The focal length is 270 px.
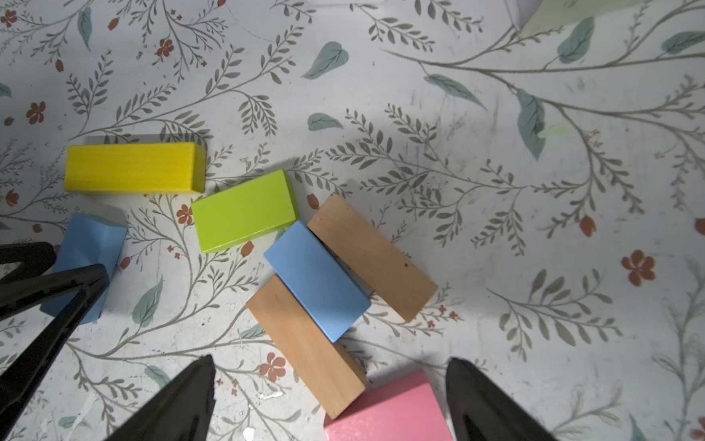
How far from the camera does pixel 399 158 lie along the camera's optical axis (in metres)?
0.168

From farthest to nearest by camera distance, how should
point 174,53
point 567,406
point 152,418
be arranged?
1. point 174,53
2. point 567,406
3. point 152,418

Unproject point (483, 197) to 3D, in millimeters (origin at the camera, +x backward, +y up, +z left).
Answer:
(-164, 13, -76)

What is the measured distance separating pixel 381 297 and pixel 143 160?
0.165m

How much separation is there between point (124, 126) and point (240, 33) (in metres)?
0.102

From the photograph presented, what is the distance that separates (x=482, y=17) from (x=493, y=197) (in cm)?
10.6

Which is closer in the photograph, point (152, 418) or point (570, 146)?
point (152, 418)

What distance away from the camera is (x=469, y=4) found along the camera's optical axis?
0.175 meters

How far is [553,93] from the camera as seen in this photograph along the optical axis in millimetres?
168

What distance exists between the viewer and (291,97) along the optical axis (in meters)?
0.175

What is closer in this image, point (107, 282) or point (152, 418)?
point (152, 418)

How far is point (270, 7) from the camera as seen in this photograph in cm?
18.2

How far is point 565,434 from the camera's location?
0.150 meters

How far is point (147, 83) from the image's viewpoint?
0.181 meters

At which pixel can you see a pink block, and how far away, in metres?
[388,422], 0.141 metres

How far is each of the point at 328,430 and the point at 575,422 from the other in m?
0.131

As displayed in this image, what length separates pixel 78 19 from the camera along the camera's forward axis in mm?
188

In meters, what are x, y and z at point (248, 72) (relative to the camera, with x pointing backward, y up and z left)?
(-0.178, 0.094, 0.071)
